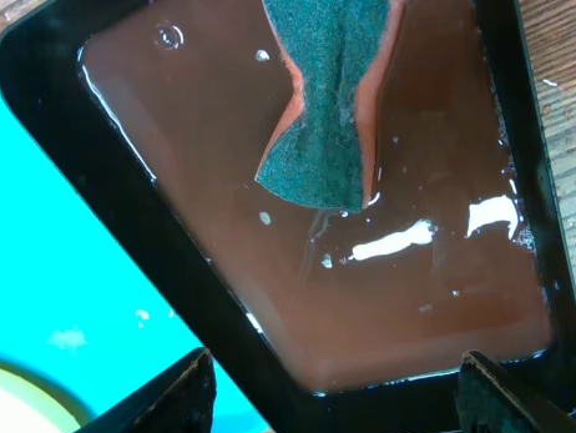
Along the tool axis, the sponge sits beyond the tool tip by 8.3 cm.
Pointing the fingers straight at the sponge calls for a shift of 0.0 cm to the right and 7.3 cm up.
